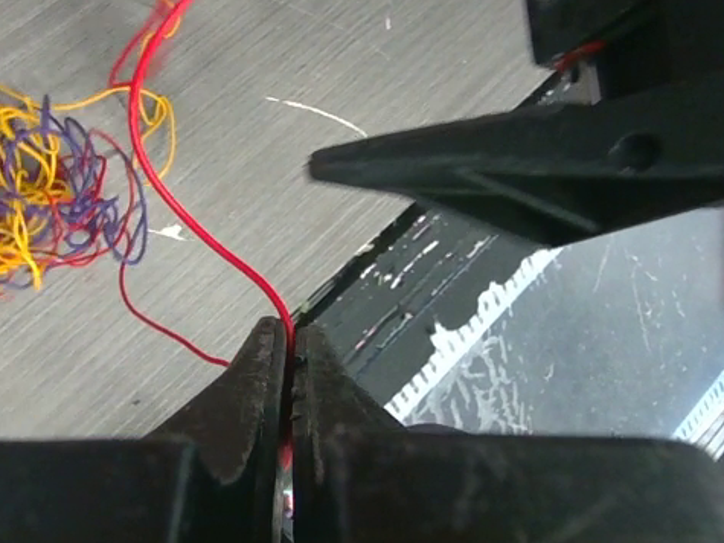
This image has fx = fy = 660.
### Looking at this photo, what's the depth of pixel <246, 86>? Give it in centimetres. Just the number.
37.6

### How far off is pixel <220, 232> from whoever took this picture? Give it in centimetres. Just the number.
39.1

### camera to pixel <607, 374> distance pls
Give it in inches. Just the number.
26.5

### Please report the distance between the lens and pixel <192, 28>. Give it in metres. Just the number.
0.348

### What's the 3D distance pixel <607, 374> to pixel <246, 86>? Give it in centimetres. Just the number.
47.4

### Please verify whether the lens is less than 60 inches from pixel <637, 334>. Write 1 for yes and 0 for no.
1

